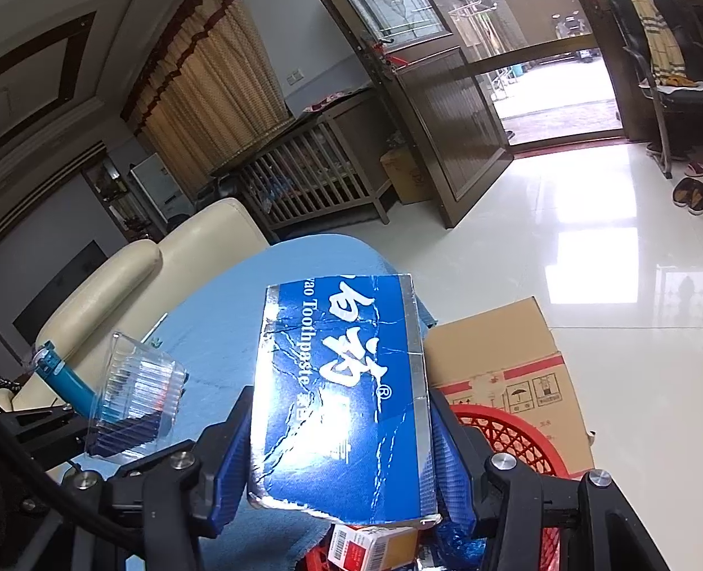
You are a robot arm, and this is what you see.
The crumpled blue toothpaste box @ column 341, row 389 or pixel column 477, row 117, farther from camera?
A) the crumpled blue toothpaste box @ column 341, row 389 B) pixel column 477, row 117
B
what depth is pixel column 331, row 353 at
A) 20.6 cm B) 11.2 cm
B
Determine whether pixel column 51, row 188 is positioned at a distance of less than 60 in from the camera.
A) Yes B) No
B
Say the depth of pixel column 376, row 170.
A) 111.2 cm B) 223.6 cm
B
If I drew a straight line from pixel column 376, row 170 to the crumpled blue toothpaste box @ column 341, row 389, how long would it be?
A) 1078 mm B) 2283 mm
B
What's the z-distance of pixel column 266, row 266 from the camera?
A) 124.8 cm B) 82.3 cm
B
